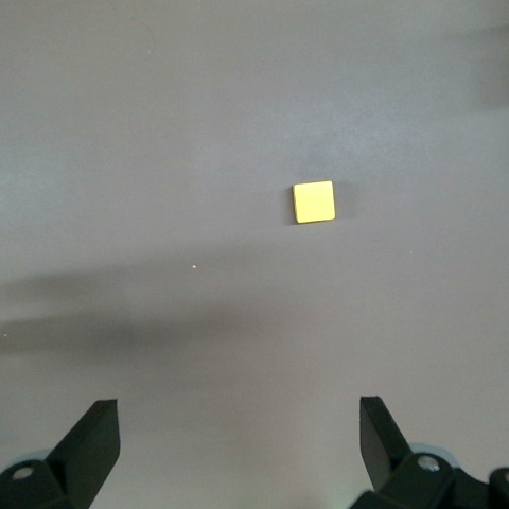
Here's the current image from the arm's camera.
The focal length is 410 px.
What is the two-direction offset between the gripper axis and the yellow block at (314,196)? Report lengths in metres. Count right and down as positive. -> 0.076, -0.093
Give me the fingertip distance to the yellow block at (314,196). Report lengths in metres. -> 0.395
